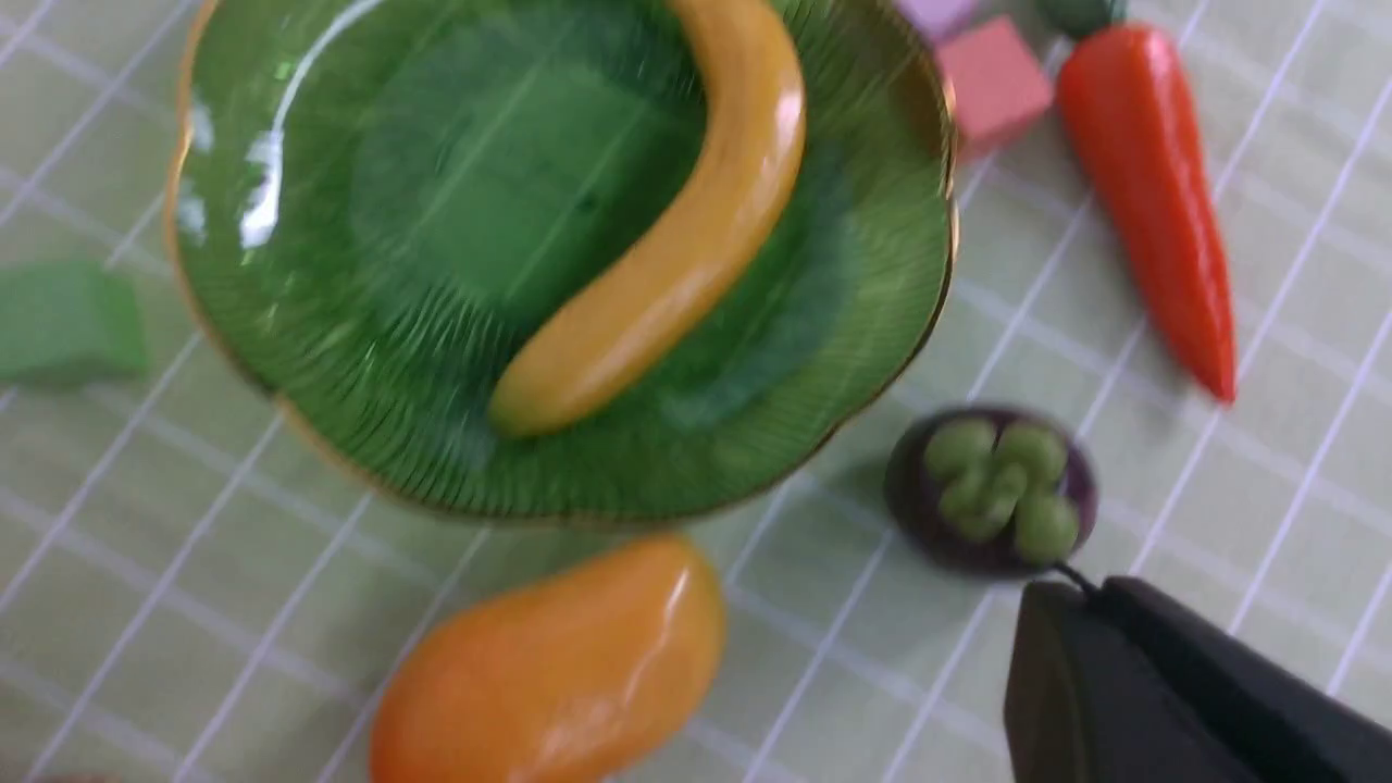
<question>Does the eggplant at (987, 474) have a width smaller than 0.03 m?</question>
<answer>nope</answer>
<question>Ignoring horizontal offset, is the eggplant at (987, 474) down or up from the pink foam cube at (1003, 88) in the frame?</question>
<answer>down</answer>
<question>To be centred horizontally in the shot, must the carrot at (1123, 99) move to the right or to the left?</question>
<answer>left</answer>
